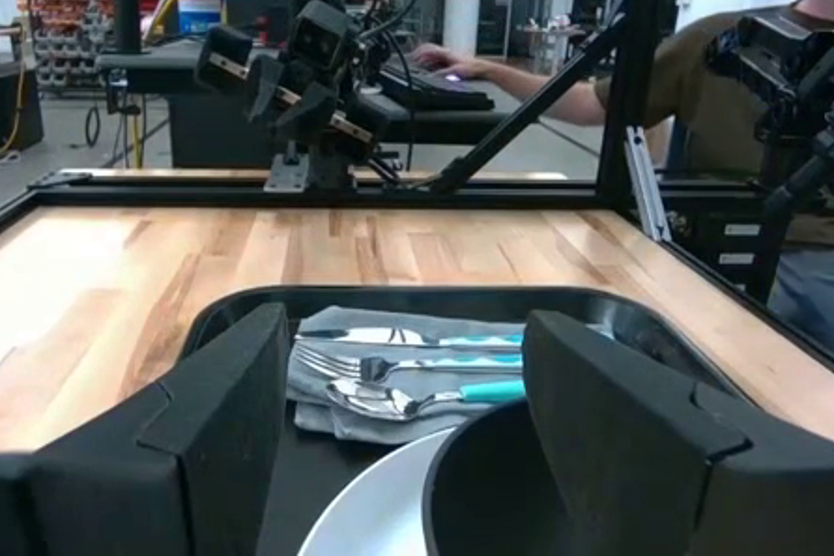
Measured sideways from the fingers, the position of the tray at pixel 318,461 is 3.0 cm to the left.
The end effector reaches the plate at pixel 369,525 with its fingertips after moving 0.2 cm to the left, 16.5 cm down and 11.4 cm forward.
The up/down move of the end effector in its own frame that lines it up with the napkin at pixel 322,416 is 19.2 cm down.
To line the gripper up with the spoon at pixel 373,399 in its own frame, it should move 0.3 cm to the right and 17.9 cm down.
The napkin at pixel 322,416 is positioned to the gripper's left.
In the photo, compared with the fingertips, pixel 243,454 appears lower.
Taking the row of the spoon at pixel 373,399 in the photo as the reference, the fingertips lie above it.
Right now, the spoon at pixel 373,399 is 28.9 cm from the gripper tips.
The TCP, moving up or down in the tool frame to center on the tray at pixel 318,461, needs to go 20.2 cm down.
